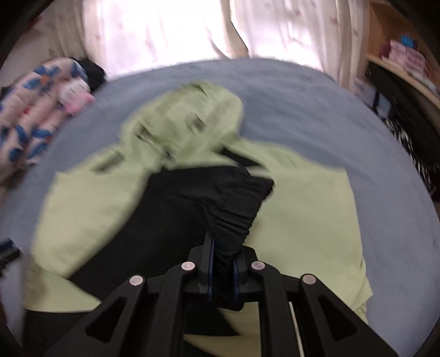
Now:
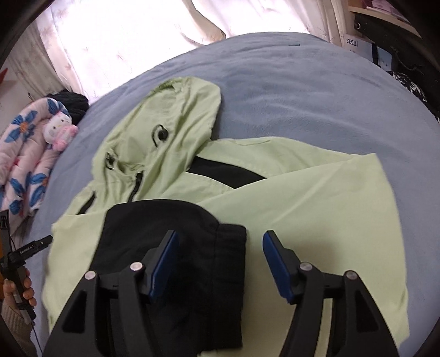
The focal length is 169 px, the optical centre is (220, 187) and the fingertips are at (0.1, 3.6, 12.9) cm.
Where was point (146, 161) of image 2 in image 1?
[180, 140]
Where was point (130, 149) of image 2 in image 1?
[164, 127]
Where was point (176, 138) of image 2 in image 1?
[208, 130]
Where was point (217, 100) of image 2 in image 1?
[240, 111]
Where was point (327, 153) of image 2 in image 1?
[312, 164]
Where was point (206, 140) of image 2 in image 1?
[231, 136]
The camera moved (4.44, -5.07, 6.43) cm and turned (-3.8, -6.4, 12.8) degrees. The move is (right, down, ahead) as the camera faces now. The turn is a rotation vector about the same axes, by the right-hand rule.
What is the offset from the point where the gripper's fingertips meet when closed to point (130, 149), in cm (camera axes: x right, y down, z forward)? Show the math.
Match in image 1: (164, 127)
Lens distortion: too large to triangulate
Depth by eye ≈ 23.4 cm
Right of the camera ≈ -14.2 cm
Down from the camera ≈ -6.1 cm
From the fingertips = (right, down, depth) - fingertips = (-14.2, -6.1, 23.4) - (0.1, 3.6, 12.9) = (-14.3, -9.7, 10.5) cm
Would closing now pinch that exact spot? no
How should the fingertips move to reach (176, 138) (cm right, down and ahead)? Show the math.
Match in image 1: (208, 130)
Lens distortion: small
Without the rotation = (208, 130) rotated by (3.8, 6.4, -12.8) degrees = (213, 120)
Shift in x = 213 - 176 = 37 px
Pixels from centre = 213 - 220 = -7 px
Depth = (focal length × move right - pixels from centre × move ahead) / shift = (169 × 4.44 - (-7) × 6.43) / 37 = (750.36 - (-45.01)) / 37 = 795.37 / 37 = 21.5 cm
Right of the camera ≈ -5.9 cm
Down from the camera ≈ -6.6 cm
From the fingertips = (right, down, depth) - fingertips = (-5.9, -6.6, 21.5) - (0.1, 3.6, 12.9) = (-6.0, -10.2, 8.6) cm
Would closing now pinch that exact spot? no
